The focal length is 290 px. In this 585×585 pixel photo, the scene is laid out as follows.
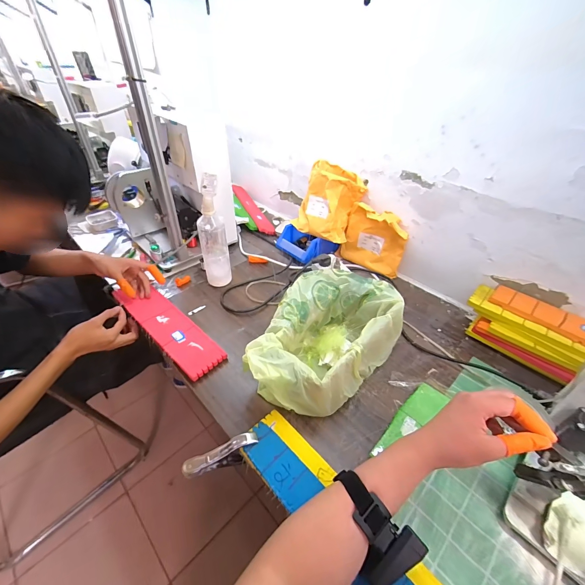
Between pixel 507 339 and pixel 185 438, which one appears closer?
pixel 507 339

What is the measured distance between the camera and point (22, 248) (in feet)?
1.733

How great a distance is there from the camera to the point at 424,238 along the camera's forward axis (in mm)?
707

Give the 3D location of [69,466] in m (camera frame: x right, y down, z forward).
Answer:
(-0.795, 0.621, 1.042)

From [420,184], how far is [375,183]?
11.3 cm

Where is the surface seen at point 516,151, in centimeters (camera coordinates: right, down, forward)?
(40.2, -25.3, 52.4)

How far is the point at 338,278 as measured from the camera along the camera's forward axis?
1.931ft

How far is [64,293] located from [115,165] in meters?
0.472

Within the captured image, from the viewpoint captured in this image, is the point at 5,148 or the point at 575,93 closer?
the point at 5,148

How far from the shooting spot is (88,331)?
60.1cm

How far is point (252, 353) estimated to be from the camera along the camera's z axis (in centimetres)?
46.3

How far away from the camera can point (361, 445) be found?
0.459 m

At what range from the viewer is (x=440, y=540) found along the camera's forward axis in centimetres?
37.4

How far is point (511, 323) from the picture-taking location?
1.823ft

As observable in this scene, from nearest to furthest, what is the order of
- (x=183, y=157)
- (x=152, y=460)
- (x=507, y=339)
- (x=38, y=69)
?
(x=507, y=339), (x=183, y=157), (x=152, y=460), (x=38, y=69)

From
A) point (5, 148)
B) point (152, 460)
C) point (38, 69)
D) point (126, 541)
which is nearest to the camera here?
point (5, 148)

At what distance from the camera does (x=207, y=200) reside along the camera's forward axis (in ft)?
2.081

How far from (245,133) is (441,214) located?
28.27 inches

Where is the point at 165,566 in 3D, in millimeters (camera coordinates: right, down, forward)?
(-369, 793, 847)

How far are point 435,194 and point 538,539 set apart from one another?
59.4 cm

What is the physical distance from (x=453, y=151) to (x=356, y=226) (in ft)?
0.883

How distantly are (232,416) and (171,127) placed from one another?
661 mm

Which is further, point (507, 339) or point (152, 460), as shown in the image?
point (152, 460)
